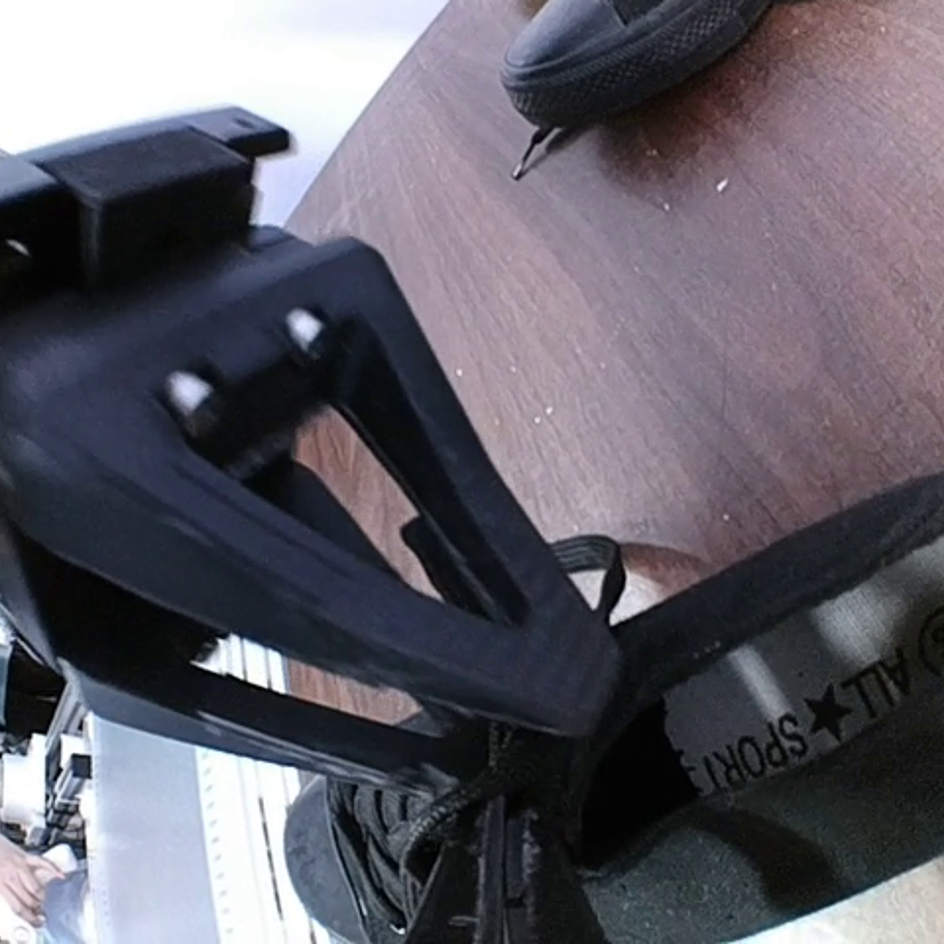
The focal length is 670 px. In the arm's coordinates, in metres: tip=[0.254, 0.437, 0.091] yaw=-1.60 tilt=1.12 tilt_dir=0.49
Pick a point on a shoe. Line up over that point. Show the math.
Shoe: at (866, 693)
Going straight down, the gripper lands at: (650, 809)
Error right in the image ≈ 0.042 m
Error up in the image ≈ 0.017 m
Image right, in the arm's axes = (cos(yaw), sin(yaw)) = (cos(-1.60), sin(-1.60)) = (-0.029, -1.000)
Image up, in the arm's axes = (-sin(yaw), cos(yaw)) = (1.000, -0.029)
Move = error right × image right + error up × image up = 0.042 × (-0.029, -1.000) + 0.017 × (1.000, -0.029) = (0.016, -0.042) m
Target = tip + move = (0.254, 0.437) + (0.016, -0.042) = (0.270, 0.395) m
Distance to move = √(0.016² + (-0.042)²) = 0.045 m
Lined up to begin with (within 0.02 m)? 0.045 ≥ 0.02, so no
